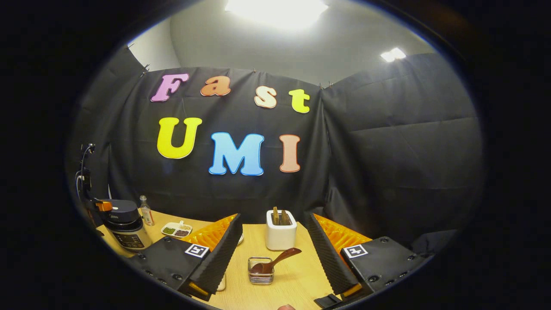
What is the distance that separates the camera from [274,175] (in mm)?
1001

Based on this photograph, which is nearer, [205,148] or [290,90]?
[205,148]

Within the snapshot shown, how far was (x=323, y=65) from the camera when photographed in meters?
1.459

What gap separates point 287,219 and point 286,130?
2.585 feet

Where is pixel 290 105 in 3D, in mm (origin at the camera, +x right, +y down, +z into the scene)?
(115, -516, 1142)

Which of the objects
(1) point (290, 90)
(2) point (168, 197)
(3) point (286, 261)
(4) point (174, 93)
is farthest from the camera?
(1) point (290, 90)

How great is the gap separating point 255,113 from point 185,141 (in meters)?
0.570

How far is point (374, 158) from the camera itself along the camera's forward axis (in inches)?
27.38

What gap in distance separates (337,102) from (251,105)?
74.3 cm

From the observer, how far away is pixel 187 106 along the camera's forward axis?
0.815 meters

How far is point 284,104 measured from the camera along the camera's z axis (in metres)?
1.123

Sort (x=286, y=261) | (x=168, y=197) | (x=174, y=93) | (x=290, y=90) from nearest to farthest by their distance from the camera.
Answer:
(x=286, y=261)
(x=168, y=197)
(x=174, y=93)
(x=290, y=90)

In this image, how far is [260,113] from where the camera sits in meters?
1.028

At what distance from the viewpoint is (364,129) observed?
78.3 centimetres

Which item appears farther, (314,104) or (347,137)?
(314,104)

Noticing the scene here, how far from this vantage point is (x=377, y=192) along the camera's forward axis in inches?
24.84

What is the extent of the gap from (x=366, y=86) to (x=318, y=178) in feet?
3.036

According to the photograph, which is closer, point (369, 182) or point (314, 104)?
point (369, 182)

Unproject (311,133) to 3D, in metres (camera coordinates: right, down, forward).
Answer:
(0.301, -0.238, 1.165)

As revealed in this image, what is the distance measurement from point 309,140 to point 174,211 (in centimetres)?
124.0

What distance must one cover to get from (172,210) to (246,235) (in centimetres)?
58.1

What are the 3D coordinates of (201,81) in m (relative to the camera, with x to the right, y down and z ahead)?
(-0.646, -0.737, 0.877)

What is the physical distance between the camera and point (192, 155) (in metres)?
0.804
